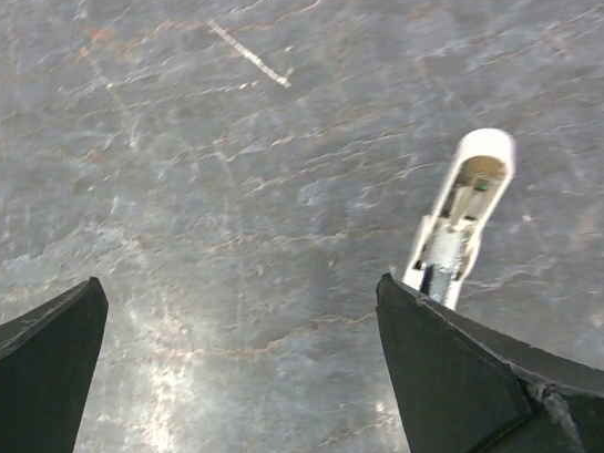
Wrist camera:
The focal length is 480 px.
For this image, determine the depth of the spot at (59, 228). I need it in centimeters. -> about 28.8 centimeters
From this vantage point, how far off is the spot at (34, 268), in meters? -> about 0.286 meters
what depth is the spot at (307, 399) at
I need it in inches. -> about 10.2 inches
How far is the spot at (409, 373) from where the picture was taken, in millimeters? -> about 125 millimeters
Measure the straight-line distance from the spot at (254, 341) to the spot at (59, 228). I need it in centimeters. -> about 14.3 centimeters
